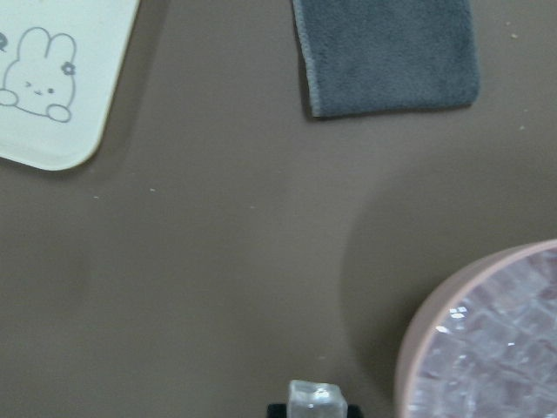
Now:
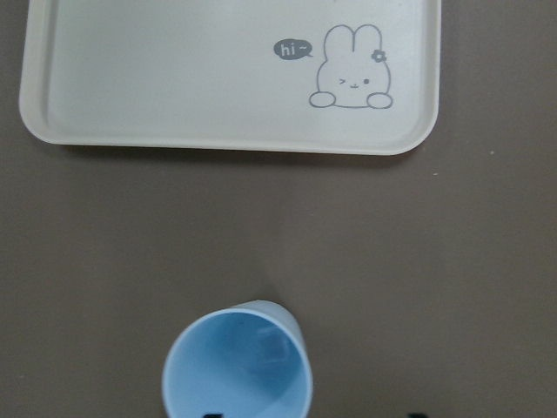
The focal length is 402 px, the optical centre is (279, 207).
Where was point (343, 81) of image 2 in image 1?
[29, 84]
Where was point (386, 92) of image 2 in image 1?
[67, 107]
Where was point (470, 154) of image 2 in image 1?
[131, 186]
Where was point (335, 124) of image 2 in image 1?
[11, 125]
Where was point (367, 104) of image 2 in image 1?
[46, 114]
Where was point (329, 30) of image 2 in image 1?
[27, 30]
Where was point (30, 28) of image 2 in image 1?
out of view
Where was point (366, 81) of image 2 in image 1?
[51, 90]
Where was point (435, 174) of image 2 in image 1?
[94, 197]
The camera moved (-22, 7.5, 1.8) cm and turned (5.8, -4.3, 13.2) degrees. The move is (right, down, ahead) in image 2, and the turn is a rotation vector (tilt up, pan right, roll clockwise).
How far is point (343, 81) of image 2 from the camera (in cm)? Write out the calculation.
Same point in image 1: (29, 84)
Lens distortion: small
Without the rotation = (29, 84) rotated by (-5.8, 4.3, -13.2) degrees = (57, 184)
Parallax in x = 57 - 343 = -286 px
Pixels from centre = 57 - 279 = -222 px
Depth = (focal length * move right - pixels from centre * move ahead) / parallax = (402 * (-22) - (-222) * 1.8) / (-286) = (-8844 - (-399.6)) / (-286) = -8444.4 / (-286) = 29.5 cm
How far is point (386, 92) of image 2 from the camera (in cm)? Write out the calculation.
Same point in image 1: (67, 107)
Lens distortion: small
Without the rotation = (67, 107) rotated by (-5.8, 4.3, -13.2) degrees = (95, 197)
Parallax in x = 95 - 386 = -291 px
Pixels from centre = 95 - 279 = -184 px
Depth = (focal length * move right - pixels from centre * move ahead) / parallax = (402 * (-22) - (-184) * 1.8) / (-291) = (-8844 - (-331.2)) / (-291) = -8512.8 / (-291) = 29.3 cm
